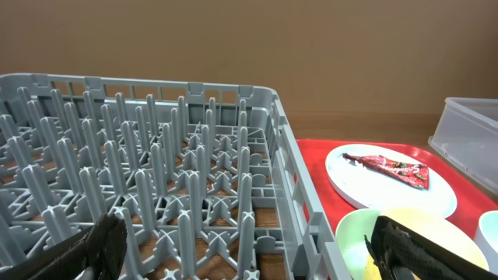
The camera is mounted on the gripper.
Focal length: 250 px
If the gripper shifted slightly right, as seen from its camera, would its distance to the red strawberry-print wrapper at pixel 410,173 become smaller or larger?
A) smaller
B) larger
A
Between saying the red strawberry-print wrapper at pixel 410,173 is on the photo's right and saying it is on the photo's left, which is accurate, the second or the first?
A) the second
B) the first
B
